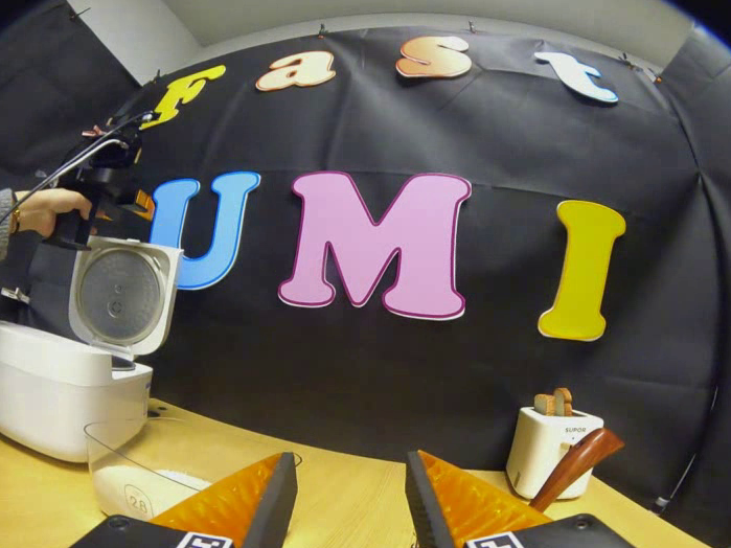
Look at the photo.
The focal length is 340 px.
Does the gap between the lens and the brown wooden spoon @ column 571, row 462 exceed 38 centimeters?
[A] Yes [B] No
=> B
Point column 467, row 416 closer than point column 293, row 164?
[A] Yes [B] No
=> A
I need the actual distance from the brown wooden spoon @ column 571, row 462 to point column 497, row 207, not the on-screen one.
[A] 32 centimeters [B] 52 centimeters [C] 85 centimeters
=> B
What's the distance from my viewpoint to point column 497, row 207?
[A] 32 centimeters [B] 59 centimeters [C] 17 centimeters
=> B
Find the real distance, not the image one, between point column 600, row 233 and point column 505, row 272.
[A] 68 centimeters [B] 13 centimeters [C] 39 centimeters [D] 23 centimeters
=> D
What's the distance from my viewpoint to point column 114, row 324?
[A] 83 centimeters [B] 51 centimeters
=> B
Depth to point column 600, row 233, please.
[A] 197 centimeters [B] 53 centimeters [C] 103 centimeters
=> B
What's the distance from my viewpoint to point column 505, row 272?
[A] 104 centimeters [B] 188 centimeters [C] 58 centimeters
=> C
